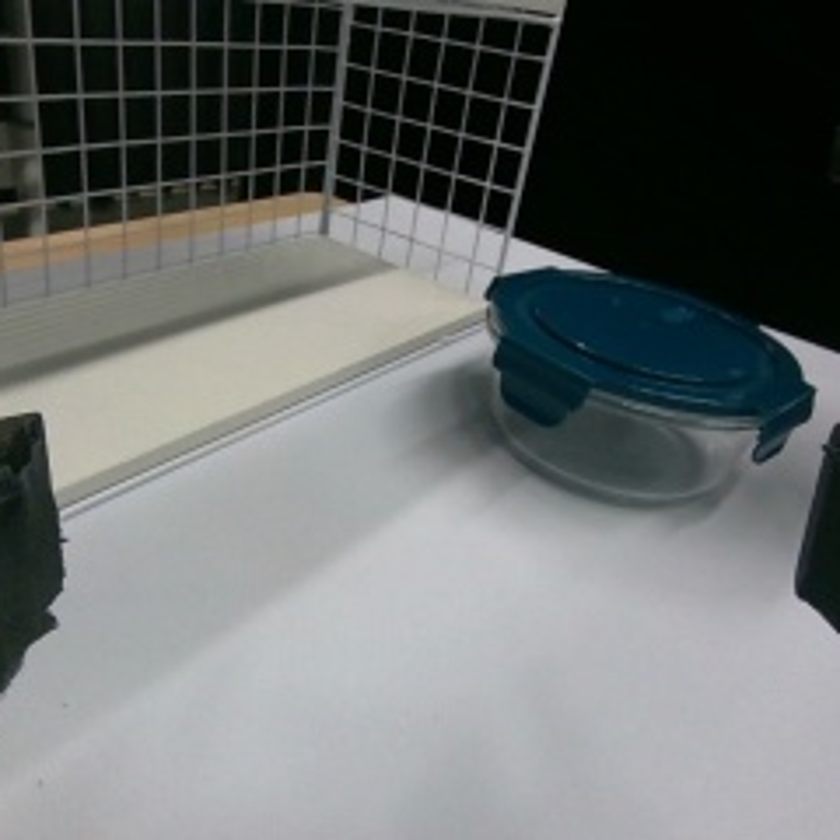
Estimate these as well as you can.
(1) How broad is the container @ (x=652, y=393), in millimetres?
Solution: 138
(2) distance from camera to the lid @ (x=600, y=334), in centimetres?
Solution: 34.6
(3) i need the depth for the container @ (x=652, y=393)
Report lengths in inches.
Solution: 12.2
